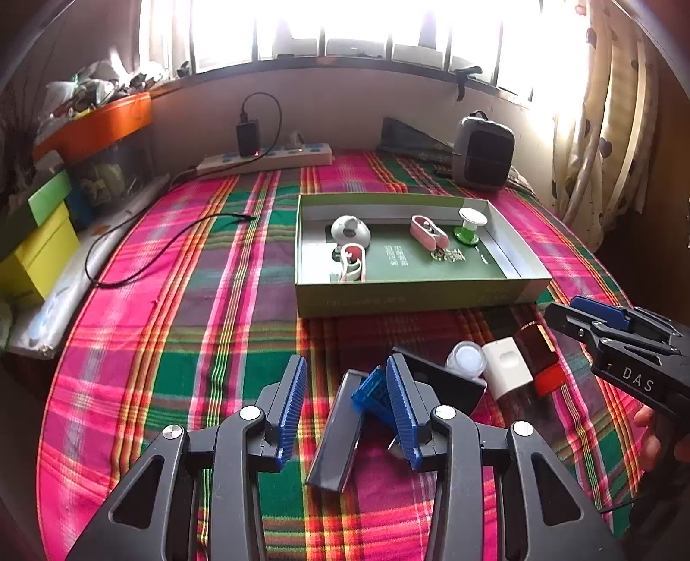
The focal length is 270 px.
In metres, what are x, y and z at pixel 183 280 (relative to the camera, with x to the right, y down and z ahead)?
(-0.161, -0.013, 0.231)

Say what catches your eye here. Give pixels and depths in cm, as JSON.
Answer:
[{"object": "round cap", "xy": [466, 360], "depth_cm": 16.4}, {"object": "power strip", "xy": [268, 161], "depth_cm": 42.0}, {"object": "spool", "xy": [472, 225], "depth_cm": 26.8}, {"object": "small module", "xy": [371, 391], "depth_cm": 14.2}, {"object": "heater", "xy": [483, 153], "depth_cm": 36.6}, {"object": "block", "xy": [507, 373], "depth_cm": 15.3}]

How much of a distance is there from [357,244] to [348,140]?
1.270ft

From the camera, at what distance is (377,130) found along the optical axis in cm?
50.2

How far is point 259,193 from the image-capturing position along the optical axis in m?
0.36

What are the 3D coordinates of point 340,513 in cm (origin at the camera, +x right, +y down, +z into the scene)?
(-0.3, 12.2, 11.0)

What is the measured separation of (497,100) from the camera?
445 mm

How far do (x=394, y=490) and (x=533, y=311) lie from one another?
0.21 meters

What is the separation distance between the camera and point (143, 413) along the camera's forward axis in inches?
5.39

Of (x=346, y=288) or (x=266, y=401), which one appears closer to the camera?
(x=266, y=401)

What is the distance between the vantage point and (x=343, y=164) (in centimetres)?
45.3

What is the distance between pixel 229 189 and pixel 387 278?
303 mm

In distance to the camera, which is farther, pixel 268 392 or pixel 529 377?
pixel 529 377

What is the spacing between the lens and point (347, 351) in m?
0.19

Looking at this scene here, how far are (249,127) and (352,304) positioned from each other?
40.2 cm

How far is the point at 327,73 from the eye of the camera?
403mm

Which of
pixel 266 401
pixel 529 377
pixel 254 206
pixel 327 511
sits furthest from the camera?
pixel 254 206

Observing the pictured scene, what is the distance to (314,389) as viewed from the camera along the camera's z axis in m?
0.17
